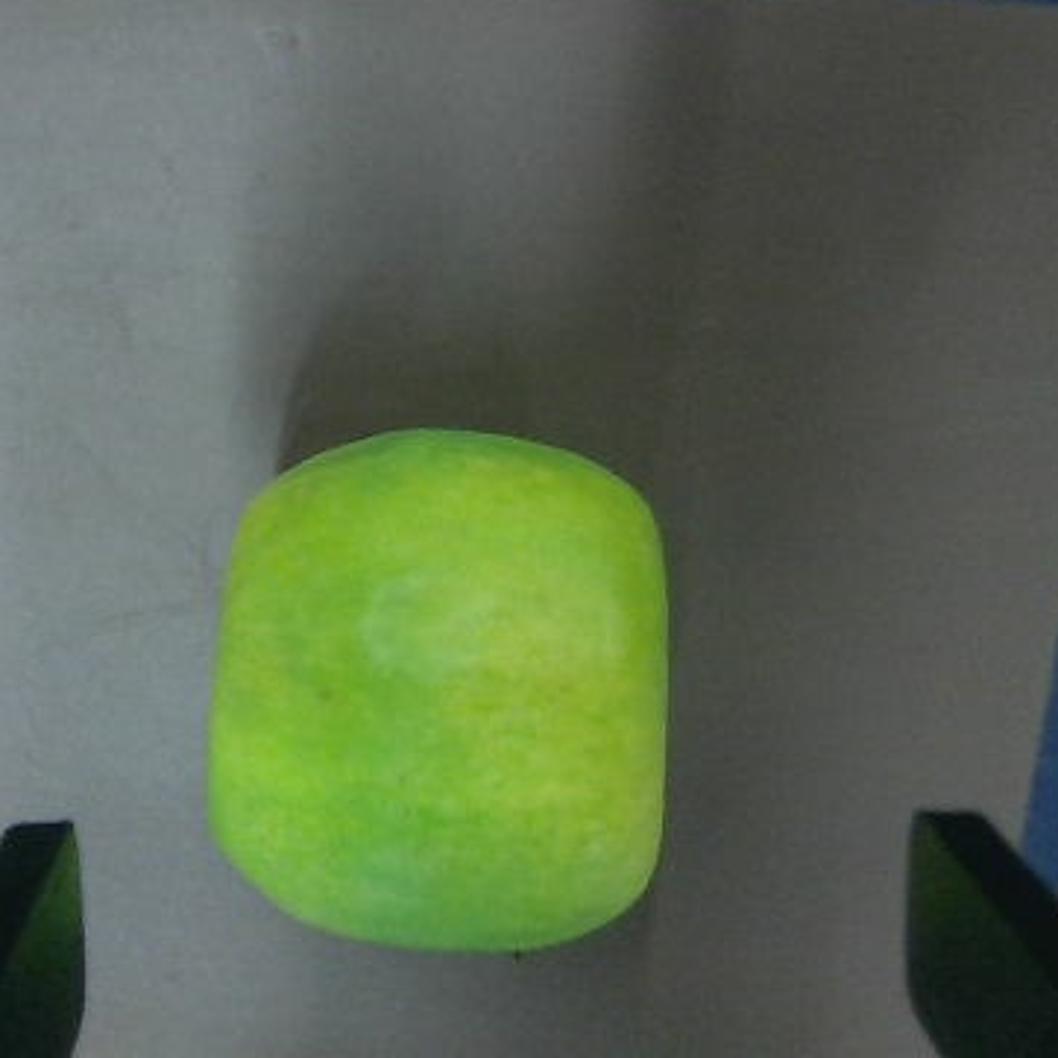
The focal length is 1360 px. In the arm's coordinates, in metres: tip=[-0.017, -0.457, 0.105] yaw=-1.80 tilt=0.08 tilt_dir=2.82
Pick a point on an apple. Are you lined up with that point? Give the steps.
Apple: pixel (441, 704)
Where the gripper would land: (474, 752)
Error right in the picture ≈ -0.004 m
Error up in the picture ≈ 0.006 m
Picture right, in the arm's axes = (cos(yaw), sin(yaw)) = (cos(-1.80), sin(-1.80)) = (-0.227, -0.974)
Picture up, in the arm's axes = (-sin(yaw), cos(yaw)) = (0.974, -0.227)
Move = error right × picture right + error up × picture up = -0.004 × (-0.227, -0.974) + 0.006 × (0.974, -0.227) = (0.007, 0.003) m
New position = tip + move = (-0.017, -0.457) + (0.007, 0.003) = (-0.010, -0.454) m
Length of the move = √(0.007² + 0.003²) = 0.008 m
Lined up (within 0.02 m)? 0.008 < 0.02, so yes
